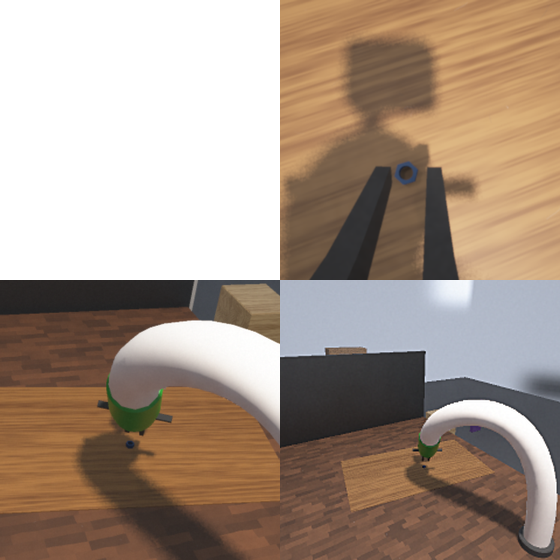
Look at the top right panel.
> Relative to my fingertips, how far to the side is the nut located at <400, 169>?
Should be 9 millimeters left.
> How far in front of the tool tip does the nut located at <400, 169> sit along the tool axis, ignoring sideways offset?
I'd say 28 millimeters.
